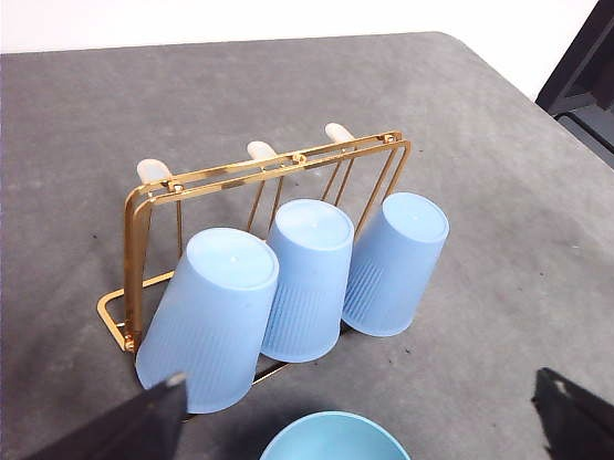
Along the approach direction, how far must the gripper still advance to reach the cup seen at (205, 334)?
6.6 inches.

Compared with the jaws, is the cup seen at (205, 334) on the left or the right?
Left.

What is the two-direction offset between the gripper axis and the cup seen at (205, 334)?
Left 3.8 inches and down 3.0 inches.

